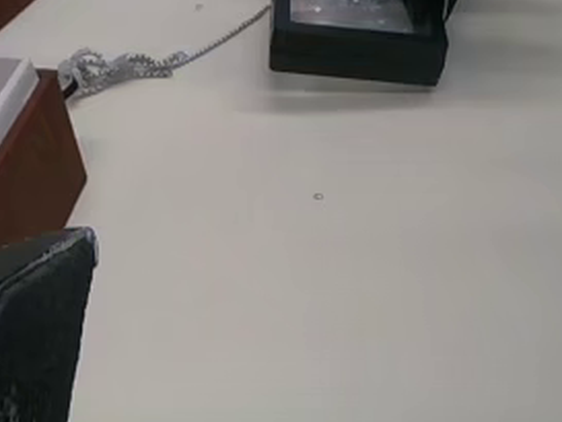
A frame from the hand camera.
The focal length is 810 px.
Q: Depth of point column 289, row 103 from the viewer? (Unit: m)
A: 0.324 metres
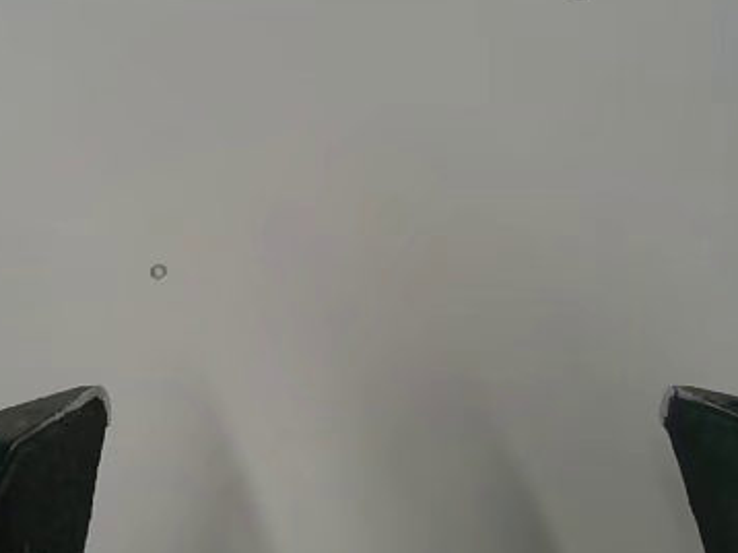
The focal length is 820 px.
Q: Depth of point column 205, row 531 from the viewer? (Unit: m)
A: 0.135 metres
